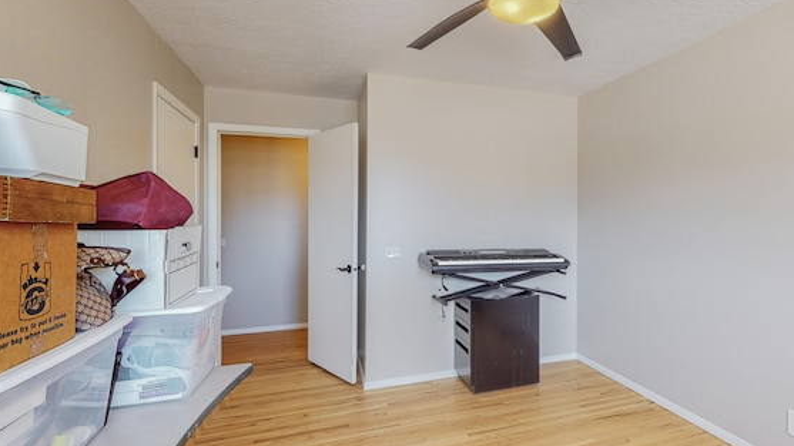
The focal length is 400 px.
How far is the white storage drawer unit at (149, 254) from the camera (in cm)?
127.2
